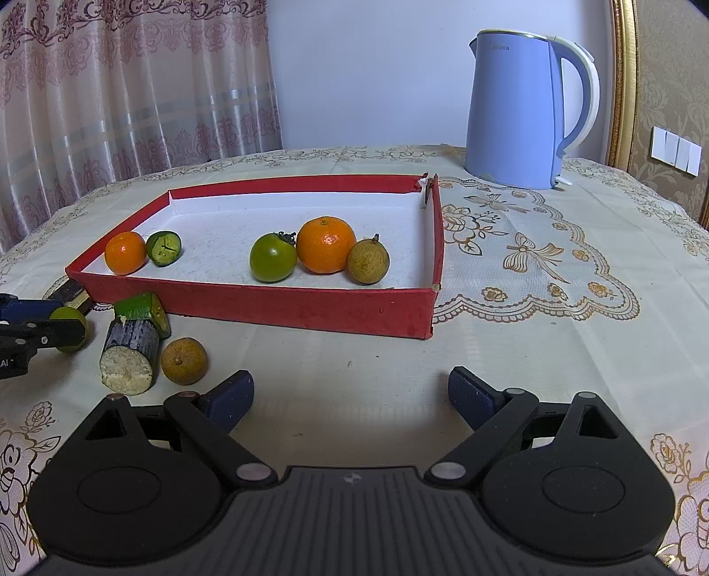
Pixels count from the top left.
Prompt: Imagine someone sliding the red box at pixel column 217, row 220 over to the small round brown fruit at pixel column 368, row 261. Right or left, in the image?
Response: Right

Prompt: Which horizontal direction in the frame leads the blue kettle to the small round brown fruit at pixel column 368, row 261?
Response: Left

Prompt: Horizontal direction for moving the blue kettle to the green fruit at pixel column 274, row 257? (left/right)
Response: Left

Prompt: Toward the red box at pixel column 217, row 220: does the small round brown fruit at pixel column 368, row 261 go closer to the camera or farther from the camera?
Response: Farther

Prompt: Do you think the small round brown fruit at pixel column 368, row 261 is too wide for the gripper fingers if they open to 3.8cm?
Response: No

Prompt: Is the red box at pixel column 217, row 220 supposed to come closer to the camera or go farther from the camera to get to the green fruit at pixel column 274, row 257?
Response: Closer

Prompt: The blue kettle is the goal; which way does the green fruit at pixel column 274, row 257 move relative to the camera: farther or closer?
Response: Farther

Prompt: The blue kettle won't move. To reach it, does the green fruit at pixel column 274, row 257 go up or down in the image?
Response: Up

